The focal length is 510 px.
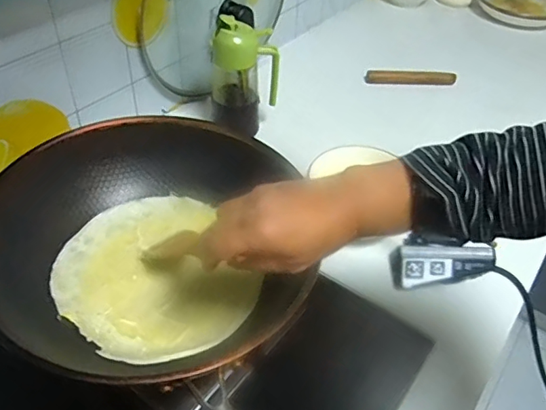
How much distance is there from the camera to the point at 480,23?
118.5cm

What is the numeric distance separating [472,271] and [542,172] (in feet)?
0.271

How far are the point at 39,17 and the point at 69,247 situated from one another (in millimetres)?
278

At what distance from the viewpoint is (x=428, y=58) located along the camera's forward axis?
4.148ft

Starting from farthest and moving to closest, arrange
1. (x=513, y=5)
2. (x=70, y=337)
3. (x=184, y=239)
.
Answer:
(x=513, y=5)
(x=184, y=239)
(x=70, y=337)

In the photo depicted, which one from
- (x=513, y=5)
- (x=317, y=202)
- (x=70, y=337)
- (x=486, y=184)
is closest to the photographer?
(x=486, y=184)

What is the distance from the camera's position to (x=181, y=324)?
0.479 metres

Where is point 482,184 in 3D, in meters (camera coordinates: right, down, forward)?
(0.136, -0.013, 0.329)

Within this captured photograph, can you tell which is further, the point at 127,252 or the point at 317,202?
the point at 127,252

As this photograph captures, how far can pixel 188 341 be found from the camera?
46.3cm

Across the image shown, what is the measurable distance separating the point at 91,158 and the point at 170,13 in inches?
11.86

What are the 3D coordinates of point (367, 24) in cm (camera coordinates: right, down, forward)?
(23.4, -44.4, 124.5)

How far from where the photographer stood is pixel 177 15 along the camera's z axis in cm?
75.8

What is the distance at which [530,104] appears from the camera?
1.216m

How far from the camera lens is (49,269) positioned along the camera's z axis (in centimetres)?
49.6

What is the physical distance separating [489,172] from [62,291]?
39.2cm

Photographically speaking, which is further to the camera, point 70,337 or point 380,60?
point 380,60

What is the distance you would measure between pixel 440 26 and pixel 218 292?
3.250ft

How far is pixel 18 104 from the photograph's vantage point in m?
0.617

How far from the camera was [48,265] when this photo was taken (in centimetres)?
49.4

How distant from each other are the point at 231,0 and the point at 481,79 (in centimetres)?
74.7

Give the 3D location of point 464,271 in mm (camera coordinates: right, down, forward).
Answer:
(135, 47, 357)
